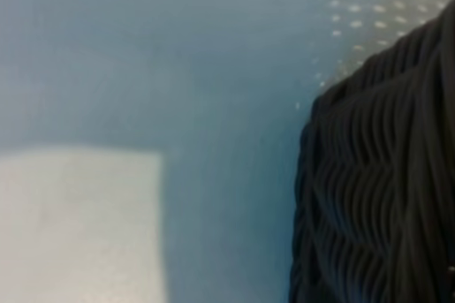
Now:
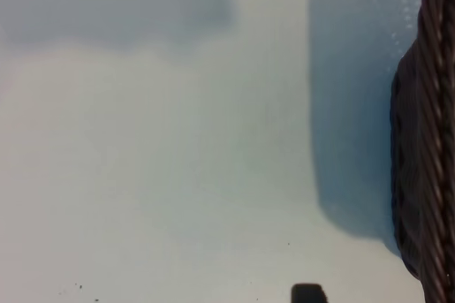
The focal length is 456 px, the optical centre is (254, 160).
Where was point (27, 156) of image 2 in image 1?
out of view
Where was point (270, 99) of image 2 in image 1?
[159, 135]
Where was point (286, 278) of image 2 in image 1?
out of view
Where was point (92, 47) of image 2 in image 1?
out of view
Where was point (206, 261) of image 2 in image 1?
out of view
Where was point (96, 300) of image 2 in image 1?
out of view
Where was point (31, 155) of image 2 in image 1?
out of view
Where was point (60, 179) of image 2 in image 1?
out of view
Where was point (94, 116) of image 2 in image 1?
out of view
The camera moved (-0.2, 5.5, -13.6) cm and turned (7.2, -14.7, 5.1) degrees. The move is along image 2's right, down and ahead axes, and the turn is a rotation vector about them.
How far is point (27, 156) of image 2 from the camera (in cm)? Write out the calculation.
Match in image 1: out of view, so can't triangulate
Depth by eye: about 28.1 cm
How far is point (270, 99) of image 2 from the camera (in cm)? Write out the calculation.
Match in image 1: (159, 135)
Lens distortion: small
Without the rotation = (159, 135) rotated by (-7.2, 14.7, -5.1) degrees = (278, 196)
Disparity in y = 196 - 99 = 97 px
Pixels from centre = 196 - 160 = 36 px
Depth = (focal length * move down - pixels from centre * move ahead) / disparity = (456 * 5.5 - 36 * (-13.6)) / 97 = (2508 - (-489.6)) / 97 = 2997.6 / 97 = 30.9 cm
